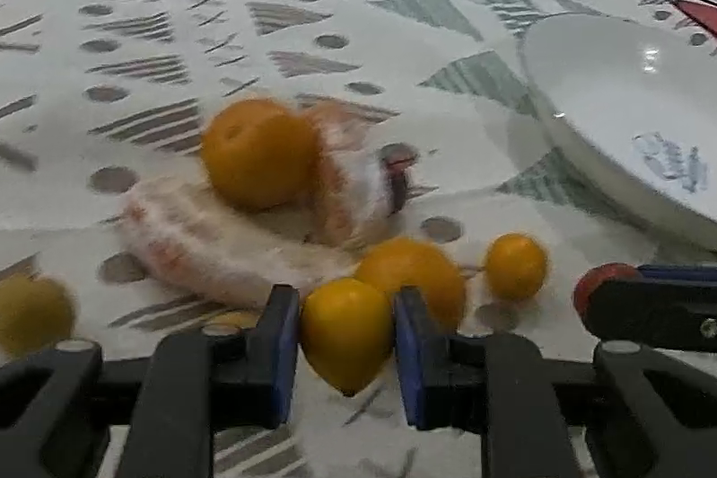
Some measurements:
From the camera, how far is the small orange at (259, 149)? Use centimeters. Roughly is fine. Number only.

23

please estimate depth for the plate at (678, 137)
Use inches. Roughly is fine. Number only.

14

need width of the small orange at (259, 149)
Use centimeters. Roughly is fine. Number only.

4

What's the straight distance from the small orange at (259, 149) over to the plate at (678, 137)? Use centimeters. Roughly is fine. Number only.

26

